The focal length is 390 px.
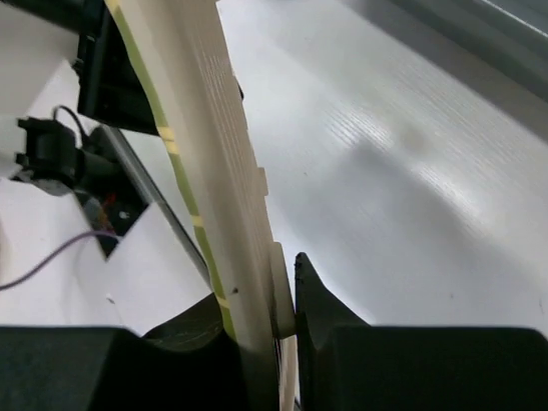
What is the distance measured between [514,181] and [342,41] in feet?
0.836

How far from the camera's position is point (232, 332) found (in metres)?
0.079

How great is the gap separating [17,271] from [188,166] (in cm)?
79.7

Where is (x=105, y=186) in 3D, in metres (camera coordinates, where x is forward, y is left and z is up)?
(0.602, 0.252, 0.028)

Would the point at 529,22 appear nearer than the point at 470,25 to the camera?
Yes

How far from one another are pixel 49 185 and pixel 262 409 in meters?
0.538

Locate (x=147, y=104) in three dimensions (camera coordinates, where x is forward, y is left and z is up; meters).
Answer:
(0.245, 0.077, 0.062)

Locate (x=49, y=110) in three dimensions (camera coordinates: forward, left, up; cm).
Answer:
(75.9, 42.2, 17.9)

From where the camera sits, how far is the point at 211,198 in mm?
75

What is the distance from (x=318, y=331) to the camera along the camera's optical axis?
0.242 ft

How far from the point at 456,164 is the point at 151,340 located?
37.4 centimetres

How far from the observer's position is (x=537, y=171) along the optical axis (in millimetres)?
341

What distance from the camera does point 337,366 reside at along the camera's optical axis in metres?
0.032

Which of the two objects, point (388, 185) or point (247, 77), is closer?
point (388, 185)

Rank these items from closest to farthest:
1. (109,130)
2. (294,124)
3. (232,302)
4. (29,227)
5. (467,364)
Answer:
1. (467,364)
2. (232,302)
3. (294,124)
4. (109,130)
5. (29,227)

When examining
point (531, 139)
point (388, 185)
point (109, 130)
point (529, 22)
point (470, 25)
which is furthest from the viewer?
point (109, 130)

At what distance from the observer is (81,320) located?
610 millimetres

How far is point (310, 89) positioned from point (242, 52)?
13.1 cm

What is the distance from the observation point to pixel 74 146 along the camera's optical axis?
0.535 m

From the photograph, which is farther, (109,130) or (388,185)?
(109,130)

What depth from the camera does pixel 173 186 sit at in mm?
571

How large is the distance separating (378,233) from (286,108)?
198mm

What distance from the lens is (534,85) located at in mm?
329
